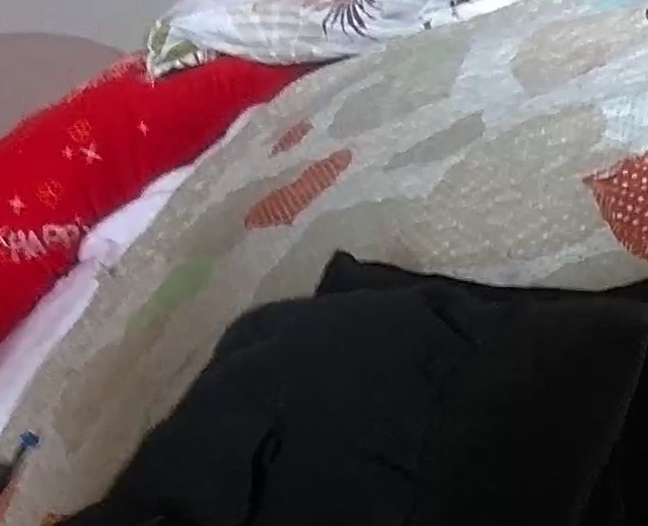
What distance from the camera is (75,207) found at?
85.2cm

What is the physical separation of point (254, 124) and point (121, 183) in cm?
24.7

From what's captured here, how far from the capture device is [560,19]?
0.44 metres

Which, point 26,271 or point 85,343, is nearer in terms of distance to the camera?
point 85,343

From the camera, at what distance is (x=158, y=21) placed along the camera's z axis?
2.739ft

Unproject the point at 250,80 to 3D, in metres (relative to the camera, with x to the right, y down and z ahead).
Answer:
(-0.112, -0.256, 0.846)

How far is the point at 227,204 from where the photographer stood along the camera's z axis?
21.52 inches

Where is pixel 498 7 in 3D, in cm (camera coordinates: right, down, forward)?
(16.1, -27.6, 60.2)

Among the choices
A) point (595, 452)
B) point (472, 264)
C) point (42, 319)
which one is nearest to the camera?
point (595, 452)

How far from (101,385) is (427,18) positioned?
0.54 m

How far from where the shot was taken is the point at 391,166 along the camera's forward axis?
380 mm

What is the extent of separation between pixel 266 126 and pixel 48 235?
0.39m

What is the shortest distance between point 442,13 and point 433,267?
0.54 metres

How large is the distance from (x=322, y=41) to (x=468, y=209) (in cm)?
53.3

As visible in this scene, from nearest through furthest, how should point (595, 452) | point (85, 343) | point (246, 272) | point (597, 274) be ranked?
point (595, 452) → point (597, 274) → point (246, 272) → point (85, 343)

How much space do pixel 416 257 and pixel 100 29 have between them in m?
2.05

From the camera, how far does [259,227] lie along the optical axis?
1.441 feet

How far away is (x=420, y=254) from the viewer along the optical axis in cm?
27.1

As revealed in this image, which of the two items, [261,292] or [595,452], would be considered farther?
[261,292]

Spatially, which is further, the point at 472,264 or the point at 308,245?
the point at 308,245

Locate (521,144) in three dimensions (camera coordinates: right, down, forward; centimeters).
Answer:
(9.5, -6.2, 29.9)

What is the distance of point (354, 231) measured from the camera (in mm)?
333

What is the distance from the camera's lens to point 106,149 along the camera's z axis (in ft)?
2.77
